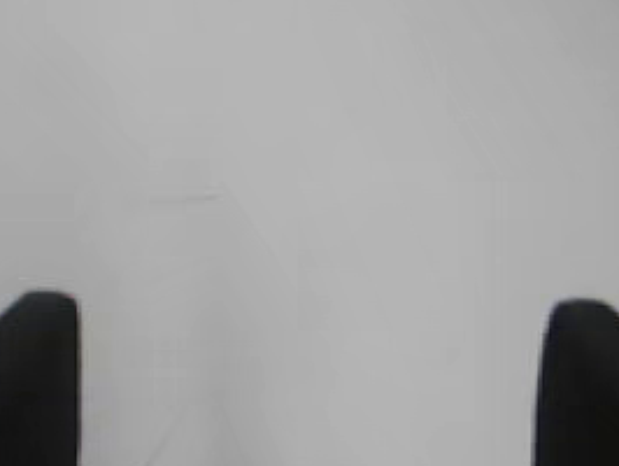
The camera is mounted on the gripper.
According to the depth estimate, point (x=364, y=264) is 0.399 metres from the camera.
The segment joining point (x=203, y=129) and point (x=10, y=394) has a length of 0.341 metres.
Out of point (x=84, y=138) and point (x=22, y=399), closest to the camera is point (x=22, y=399).
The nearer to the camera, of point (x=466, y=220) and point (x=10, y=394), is point (x=10, y=394).
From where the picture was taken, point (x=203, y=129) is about 0.431 metres away.
